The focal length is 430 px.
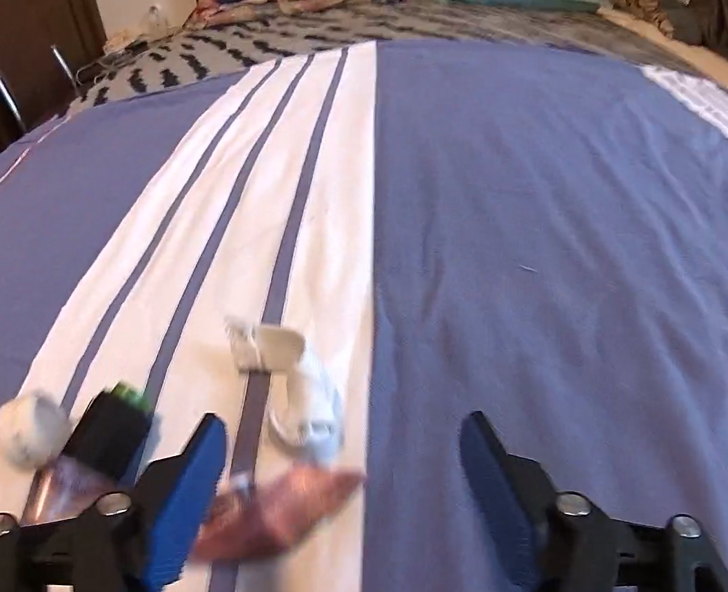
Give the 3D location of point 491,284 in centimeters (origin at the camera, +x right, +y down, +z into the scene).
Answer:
(6.1, -0.6, 19.6)

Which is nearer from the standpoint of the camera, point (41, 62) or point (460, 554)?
point (460, 554)

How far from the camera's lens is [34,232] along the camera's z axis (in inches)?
12.09

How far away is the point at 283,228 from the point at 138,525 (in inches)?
7.98

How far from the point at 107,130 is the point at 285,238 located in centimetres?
44.9

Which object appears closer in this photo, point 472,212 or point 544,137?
point 472,212

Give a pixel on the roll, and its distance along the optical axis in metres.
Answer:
(30,426), 0.128 metres

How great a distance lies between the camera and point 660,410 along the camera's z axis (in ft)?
0.445

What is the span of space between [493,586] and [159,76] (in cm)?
95.8

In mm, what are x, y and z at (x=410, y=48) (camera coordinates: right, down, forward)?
(72, -363, 547)

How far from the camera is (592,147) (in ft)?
0.982

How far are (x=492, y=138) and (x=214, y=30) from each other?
1.138 metres

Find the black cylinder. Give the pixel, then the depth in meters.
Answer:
[112, 430], 0.133 meters

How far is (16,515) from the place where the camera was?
126 millimetres

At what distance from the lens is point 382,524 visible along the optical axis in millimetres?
124

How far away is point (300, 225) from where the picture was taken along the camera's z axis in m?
0.247

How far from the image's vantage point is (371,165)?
29.0 centimetres

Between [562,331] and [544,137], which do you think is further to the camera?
[544,137]

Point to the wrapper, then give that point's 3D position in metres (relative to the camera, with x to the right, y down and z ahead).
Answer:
[278, 514], at (-0.028, 0.073, 0.126)

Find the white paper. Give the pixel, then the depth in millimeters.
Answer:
(299, 385), 146 millimeters

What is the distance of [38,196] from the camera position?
0.368 metres
